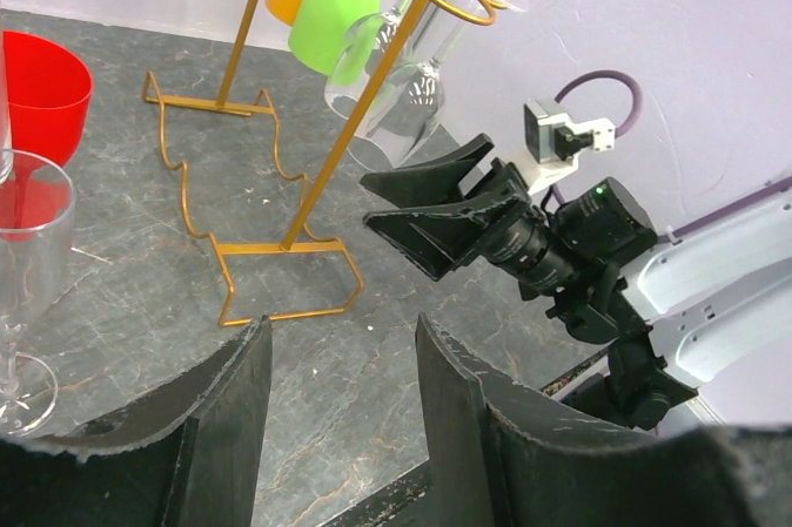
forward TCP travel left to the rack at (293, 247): 27 cm
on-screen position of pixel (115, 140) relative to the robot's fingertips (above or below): Above
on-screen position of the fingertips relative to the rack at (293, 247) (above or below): Below
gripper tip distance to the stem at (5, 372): 31 cm
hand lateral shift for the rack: Left 6 cm
